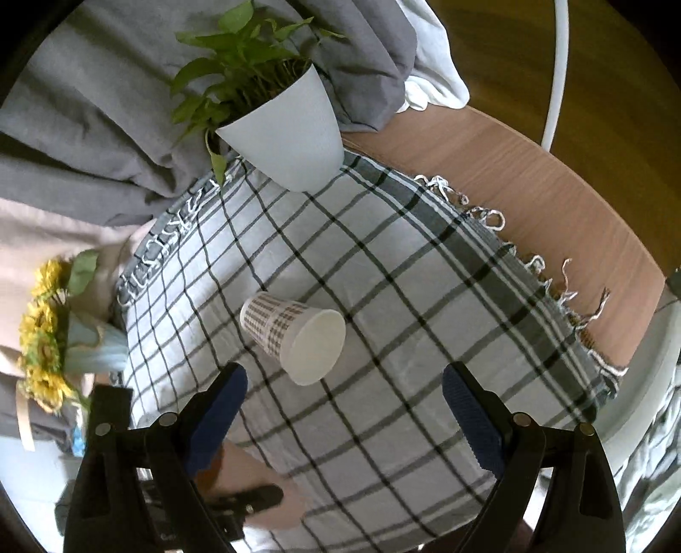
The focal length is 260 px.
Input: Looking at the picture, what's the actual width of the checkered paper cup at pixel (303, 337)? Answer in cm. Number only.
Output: 5.8
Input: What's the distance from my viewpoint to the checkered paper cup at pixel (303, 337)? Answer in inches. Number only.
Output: 8.2
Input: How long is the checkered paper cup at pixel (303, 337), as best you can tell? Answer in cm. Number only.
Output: 10.1
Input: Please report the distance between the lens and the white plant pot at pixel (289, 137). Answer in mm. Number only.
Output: 249
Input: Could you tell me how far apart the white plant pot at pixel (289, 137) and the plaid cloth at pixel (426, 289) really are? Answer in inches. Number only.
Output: 8.7
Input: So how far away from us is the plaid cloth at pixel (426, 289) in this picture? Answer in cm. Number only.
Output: 24.8
